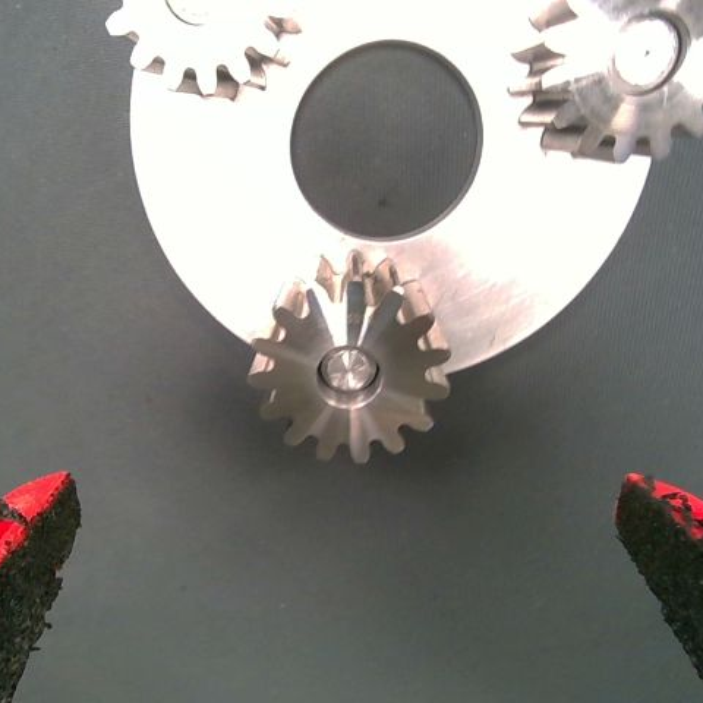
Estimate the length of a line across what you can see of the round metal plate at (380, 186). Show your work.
Real span ≈ 13.3 cm
Edge pixels: (139, 186), (643, 186)
Span in the image = 643 − 139 = 504 px
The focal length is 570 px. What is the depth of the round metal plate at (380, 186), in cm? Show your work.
Depth = focal length × real span / span in the image = 570 × 13.3 / 504 = 15.0 cm
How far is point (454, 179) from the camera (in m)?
0.153
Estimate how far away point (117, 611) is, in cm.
22.2
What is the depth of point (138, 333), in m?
0.177
